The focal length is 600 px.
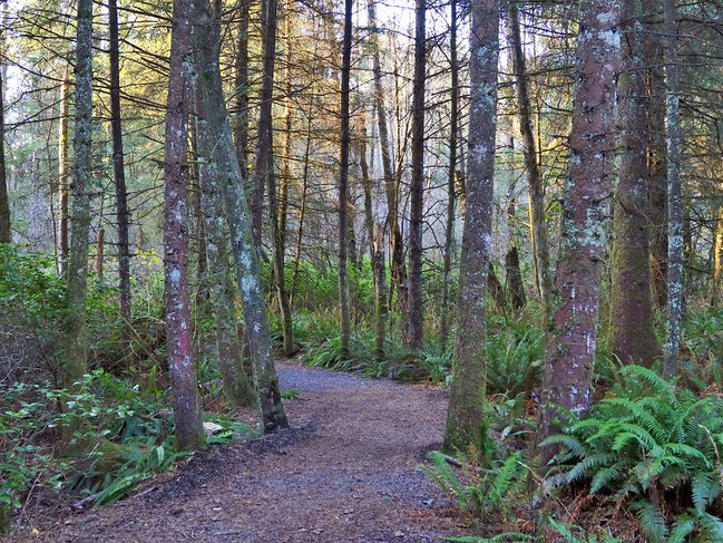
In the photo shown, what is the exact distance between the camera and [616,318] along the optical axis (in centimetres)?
867

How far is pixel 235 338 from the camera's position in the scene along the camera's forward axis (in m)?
8.53

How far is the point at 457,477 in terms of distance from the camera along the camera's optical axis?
17.4 ft

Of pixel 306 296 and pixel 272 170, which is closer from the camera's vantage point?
pixel 272 170

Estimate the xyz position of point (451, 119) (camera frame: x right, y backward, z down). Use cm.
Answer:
(173, -1151, -291)

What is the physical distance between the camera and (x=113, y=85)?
1107 centimetres

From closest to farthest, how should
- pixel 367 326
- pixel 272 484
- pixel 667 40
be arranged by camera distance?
pixel 272 484 → pixel 667 40 → pixel 367 326

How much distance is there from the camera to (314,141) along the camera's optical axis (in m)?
17.3

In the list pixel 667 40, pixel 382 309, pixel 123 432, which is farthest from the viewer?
pixel 382 309

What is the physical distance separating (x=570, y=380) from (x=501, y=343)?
5.74m

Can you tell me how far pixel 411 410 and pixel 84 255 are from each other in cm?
483

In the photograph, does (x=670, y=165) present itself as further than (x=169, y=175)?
Yes

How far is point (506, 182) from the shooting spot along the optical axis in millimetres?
27866

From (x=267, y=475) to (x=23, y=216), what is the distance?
90.3 feet

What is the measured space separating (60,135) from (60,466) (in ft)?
54.1

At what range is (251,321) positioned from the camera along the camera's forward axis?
7111mm

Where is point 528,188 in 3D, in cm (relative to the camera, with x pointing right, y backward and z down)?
(326, -1175, -161)

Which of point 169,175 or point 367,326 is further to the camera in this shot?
point 367,326

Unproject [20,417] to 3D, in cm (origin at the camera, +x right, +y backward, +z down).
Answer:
(-282, -486, 121)

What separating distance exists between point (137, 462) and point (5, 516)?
51.0 inches

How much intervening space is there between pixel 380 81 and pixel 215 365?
1263 centimetres

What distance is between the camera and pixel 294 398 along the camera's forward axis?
953 centimetres

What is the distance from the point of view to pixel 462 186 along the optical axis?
42.5 feet
